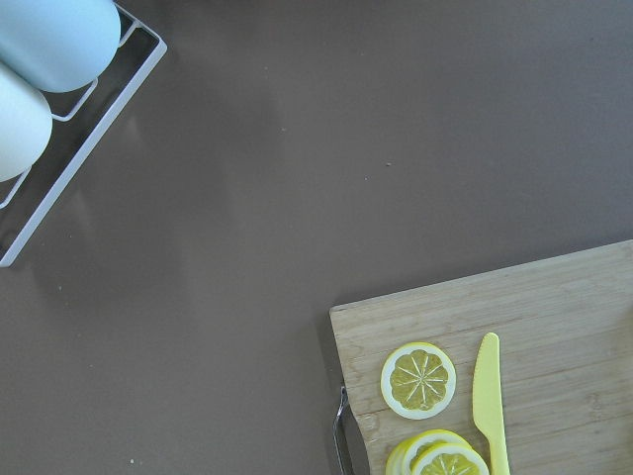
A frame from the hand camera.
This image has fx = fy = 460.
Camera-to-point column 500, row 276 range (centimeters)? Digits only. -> 35.9
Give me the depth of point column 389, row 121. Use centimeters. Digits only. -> 37.8
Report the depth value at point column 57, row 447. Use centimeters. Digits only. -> 37.3
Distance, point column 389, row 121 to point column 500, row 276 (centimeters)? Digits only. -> 15.3
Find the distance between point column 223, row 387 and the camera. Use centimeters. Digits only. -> 37.4
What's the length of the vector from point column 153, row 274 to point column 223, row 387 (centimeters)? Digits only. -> 10.8
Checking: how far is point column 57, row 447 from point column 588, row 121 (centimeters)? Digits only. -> 51.1
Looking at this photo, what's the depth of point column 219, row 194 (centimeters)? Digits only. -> 37.8
